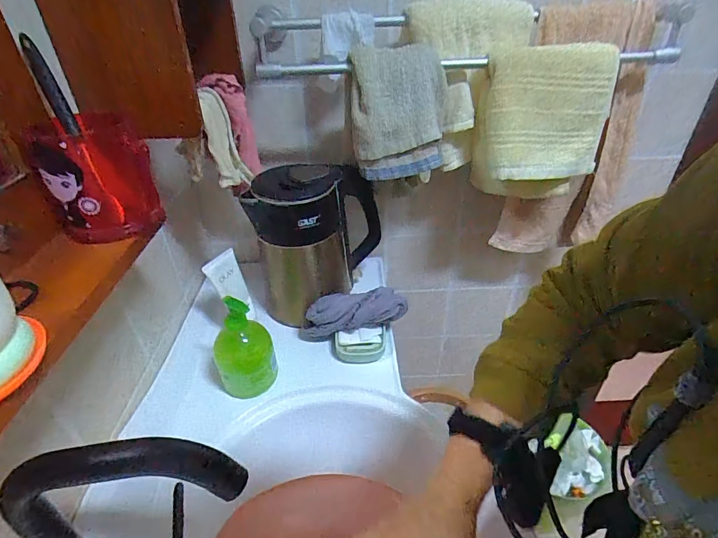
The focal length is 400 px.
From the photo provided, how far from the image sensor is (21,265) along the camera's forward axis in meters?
0.32

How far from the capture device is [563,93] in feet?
1.82

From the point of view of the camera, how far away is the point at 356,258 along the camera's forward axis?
0.72m

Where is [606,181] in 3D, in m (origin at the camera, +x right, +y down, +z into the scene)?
(0.416, -0.147, 0.665)

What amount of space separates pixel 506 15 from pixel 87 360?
0.70 m

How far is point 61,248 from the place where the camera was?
351 mm

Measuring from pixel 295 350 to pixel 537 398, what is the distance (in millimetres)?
408

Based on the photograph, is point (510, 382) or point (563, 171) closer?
point (510, 382)

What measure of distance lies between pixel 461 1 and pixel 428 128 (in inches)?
7.98

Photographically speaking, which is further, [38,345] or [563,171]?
[563,171]

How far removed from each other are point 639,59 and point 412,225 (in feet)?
1.41

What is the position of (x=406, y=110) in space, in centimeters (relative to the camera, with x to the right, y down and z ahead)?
(6.6, -22.0, 54.8)

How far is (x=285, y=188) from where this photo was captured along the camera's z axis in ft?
1.95

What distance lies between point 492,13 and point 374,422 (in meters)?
0.61

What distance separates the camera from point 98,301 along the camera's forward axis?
1.028ft

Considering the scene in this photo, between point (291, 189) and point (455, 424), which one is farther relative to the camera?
point (291, 189)

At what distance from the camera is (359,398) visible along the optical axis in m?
0.59

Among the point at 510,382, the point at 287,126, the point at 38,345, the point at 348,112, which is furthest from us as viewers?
the point at 287,126

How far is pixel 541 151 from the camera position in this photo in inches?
22.84

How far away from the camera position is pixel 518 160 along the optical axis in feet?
1.91

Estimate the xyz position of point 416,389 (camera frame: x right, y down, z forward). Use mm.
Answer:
(153, 319, 1052)

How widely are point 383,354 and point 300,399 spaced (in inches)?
5.68

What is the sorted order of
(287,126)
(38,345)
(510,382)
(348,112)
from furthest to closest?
(287,126) → (348,112) → (510,382) → (38,345)
